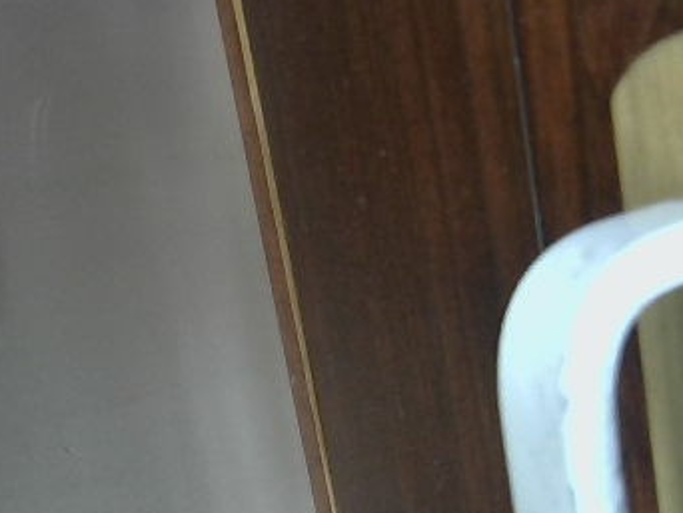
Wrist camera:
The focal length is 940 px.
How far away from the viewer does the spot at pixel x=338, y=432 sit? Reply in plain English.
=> Roughly 0.262 m.
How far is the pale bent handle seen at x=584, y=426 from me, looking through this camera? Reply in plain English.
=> Roughly 0.125 m from the viewpoint.
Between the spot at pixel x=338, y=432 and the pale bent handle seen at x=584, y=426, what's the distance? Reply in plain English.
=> roughly 0.144 m
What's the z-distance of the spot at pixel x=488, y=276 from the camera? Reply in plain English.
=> 0.188 m from the camera.
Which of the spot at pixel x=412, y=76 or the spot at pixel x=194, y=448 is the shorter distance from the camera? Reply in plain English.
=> The spot at pixel x=412, y=76, it seems.
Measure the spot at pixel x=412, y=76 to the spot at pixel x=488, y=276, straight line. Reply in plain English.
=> Roughly 0.043 m in a straight line.
